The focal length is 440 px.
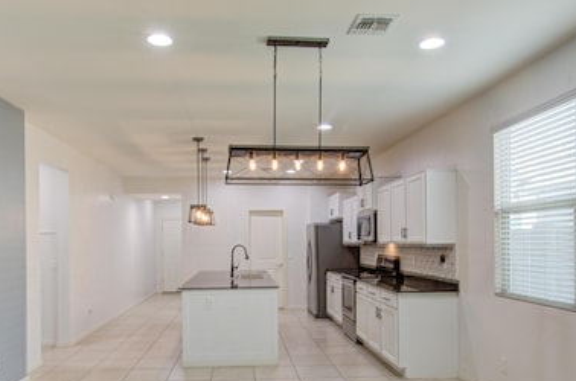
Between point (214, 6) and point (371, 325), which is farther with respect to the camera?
point (371, 325)

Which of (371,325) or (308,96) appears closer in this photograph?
(308,96)

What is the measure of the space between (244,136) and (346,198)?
2.84 metres

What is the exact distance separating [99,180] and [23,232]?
2.93 metres

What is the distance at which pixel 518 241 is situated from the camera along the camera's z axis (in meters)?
3.62

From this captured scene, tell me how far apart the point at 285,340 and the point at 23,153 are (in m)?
3.97

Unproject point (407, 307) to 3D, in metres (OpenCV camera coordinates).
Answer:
(1.19, 1.18, 4.39)

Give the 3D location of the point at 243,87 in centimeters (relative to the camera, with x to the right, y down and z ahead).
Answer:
(-39, -85, 375)

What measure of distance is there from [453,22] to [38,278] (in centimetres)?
457

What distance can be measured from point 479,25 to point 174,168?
5.98 m

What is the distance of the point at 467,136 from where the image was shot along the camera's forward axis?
4416mm

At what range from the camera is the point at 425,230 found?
454 cm

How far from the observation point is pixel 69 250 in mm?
5605

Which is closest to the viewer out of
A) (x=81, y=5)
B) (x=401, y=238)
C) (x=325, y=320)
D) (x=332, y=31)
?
(x=81, y=5)

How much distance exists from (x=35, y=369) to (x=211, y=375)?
1.96 metres

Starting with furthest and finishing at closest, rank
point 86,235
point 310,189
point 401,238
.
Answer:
point 310,189
point 86,235
point 401,238

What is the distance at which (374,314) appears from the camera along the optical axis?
507 cm

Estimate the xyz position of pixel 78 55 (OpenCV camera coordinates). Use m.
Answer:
(-1.44, -0.92, 3.01)

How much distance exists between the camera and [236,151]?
11.9 feet

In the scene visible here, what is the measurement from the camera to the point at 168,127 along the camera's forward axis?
4932mm

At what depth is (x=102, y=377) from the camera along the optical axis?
4.25 m

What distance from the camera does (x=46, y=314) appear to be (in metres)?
5.63
